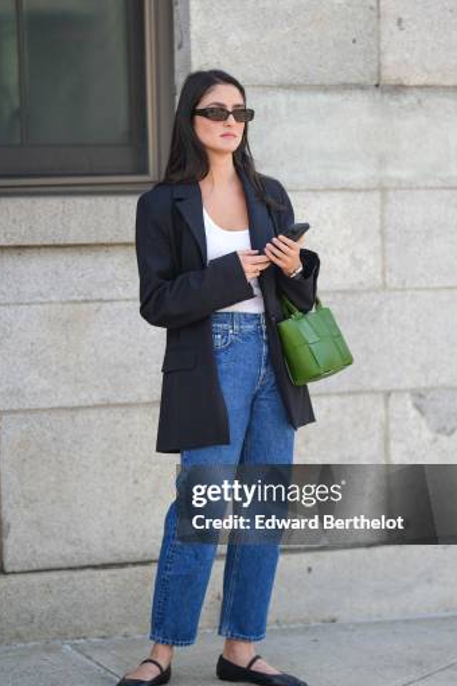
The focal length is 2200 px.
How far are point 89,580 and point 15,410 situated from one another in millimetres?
726

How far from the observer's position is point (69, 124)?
29.3 feet

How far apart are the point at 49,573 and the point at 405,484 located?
1.61 meters

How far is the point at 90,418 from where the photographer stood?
340 inches

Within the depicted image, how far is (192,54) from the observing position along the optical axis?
8.63m

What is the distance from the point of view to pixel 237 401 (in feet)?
23.0

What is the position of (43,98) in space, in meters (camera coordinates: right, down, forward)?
(-0.74, -0.98, 8.88)

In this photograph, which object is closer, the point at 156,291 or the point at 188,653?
the point at 156,291

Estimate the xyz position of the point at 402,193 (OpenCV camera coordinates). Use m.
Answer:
(0.72, -0.62, 9.09)

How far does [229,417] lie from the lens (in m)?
6.97

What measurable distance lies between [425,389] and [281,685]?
212cm

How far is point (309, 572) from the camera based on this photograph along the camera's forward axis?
8.98m

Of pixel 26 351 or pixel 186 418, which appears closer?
pixel 186 418

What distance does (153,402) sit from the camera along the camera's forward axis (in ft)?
28.8

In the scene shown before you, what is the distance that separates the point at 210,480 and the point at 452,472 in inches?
96.5

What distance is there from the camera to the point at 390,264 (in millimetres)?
9090

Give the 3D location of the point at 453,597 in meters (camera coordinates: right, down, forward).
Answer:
(0.95, 1.07, 9.24)

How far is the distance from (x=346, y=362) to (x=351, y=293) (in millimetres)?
1993

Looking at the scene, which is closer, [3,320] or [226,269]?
[226,269]

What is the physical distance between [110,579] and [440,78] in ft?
8.09

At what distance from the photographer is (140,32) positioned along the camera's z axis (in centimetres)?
898
